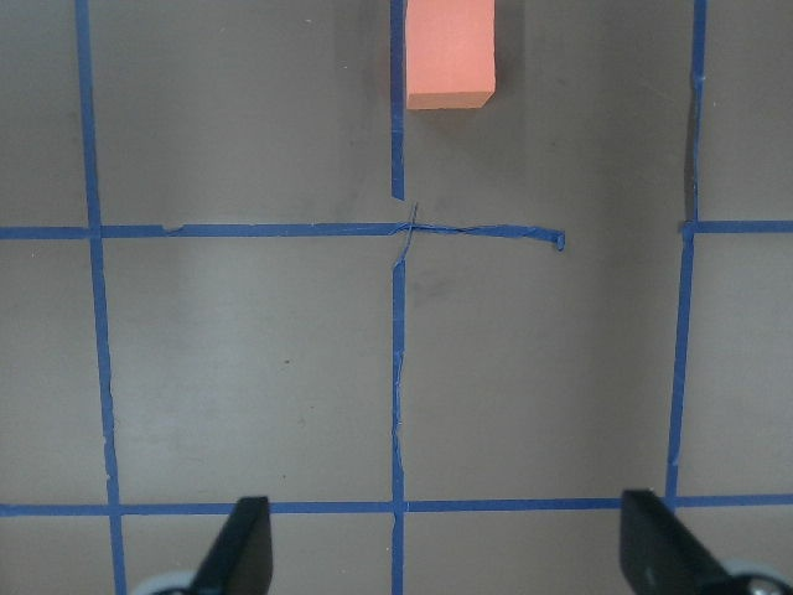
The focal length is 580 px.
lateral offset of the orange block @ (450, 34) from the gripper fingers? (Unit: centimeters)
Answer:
Right by 2.1cm.
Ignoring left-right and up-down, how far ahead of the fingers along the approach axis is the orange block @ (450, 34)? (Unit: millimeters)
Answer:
Approximately 257mm.
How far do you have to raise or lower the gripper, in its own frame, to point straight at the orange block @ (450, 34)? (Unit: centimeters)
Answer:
Up by 21.4cm.
